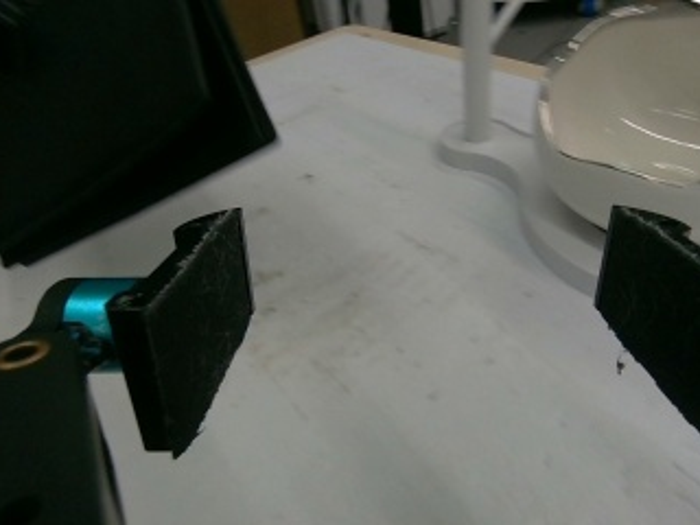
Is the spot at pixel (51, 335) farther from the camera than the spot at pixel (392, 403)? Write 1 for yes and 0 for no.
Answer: 0
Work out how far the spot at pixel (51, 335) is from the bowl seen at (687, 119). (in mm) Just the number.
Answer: 306
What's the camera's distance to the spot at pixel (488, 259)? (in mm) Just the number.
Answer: 275
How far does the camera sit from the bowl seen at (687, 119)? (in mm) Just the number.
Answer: 250
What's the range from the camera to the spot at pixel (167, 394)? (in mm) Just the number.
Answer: 75
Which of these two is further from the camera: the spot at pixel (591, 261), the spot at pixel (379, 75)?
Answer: spot at pixel (379, 75)
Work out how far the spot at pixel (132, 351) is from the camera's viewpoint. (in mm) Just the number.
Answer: 72
